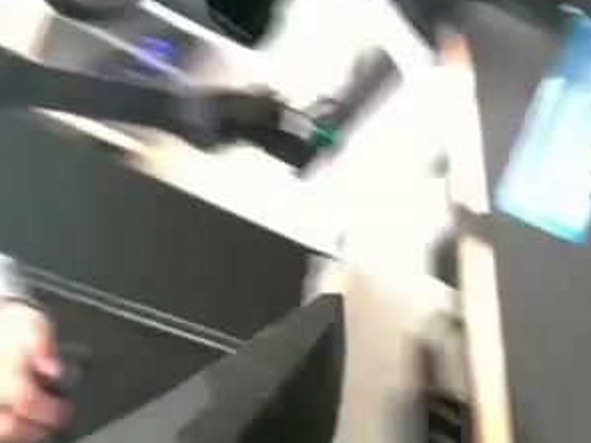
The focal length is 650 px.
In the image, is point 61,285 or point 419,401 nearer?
point 419,401

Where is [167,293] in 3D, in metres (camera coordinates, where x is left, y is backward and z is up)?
(0.421, -2.325, -0.244)

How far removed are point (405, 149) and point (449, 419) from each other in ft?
1.034

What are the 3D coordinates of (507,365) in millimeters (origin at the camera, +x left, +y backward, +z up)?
(-128, -376, -87)

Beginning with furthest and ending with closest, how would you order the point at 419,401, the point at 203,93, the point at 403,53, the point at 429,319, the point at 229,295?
the point at 229,295 → the point at 203,93 → the point at 403,53 → the point at 429,319 → the point at 419,401

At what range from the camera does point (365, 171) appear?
68.5 centimetres

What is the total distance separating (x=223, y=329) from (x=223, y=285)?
171mm

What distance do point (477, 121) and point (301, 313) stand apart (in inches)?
17.85

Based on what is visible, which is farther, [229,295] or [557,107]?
[229,295]

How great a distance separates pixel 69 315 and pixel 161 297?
0.969 ft

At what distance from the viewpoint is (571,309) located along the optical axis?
0.346 metres

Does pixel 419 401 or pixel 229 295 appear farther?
pixel 229 295

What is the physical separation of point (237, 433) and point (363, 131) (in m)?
0.689

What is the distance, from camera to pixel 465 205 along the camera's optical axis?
1.589 ft

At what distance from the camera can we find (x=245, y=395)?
71 mm

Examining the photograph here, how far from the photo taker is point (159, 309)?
7.497ft

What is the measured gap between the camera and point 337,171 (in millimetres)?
759

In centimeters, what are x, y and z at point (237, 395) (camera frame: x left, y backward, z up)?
(0.6, -7.1, -1.8)

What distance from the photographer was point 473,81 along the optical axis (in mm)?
547

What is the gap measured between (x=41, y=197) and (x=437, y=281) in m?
2.012

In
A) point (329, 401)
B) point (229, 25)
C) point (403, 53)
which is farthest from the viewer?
point (403, 53)

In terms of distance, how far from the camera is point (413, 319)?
489mm

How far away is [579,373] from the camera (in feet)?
1.064
